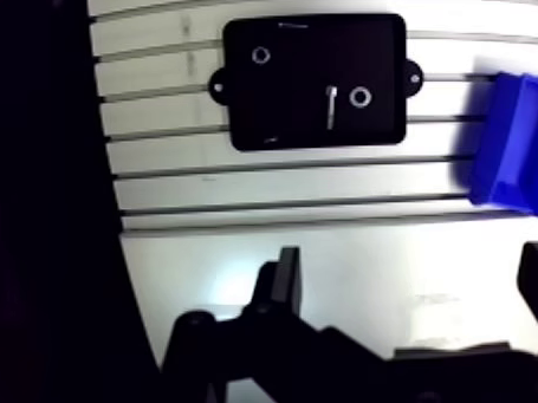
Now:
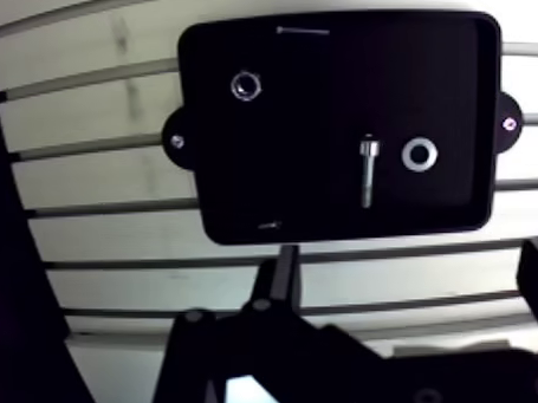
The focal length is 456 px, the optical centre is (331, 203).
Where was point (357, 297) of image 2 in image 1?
[325, 193]
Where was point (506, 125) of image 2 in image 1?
[412, 79]
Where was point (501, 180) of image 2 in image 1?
[412, 115]
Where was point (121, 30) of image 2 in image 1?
[186, 21]
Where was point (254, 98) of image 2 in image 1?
[265, 62]
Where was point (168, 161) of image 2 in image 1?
[211, 100]
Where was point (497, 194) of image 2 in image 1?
[409, 124]
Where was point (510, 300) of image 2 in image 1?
[431, 204]
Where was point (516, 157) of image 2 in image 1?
[423, 101]
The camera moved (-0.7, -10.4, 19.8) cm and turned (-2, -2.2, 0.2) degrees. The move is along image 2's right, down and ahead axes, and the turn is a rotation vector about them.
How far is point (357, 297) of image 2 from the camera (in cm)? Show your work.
Same point in image 1: (325, 193)
Lens distortion: small
With the camera's turn undone = (325, 193) rotated by (2, 2.2, -0.2) degrees = (342, 177)
Shift in y = 177 - 297 = -120 px
Pixels from centre = 177 - 203 = -26 px
Depth = (focal length × move down - pixels from centre × move ahead) / shift = (456 × (-10.4) - (-26) × 19.8) / (-120) = (-4742.4 - (-514.8)) / (-120) = -4227.6 / (-120) = 35.2 cm
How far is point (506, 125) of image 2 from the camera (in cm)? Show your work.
Same point in image 1: (412, 79)
Lens distortion: too large to triangulate
Estimated depth ≈ 28.8 cm
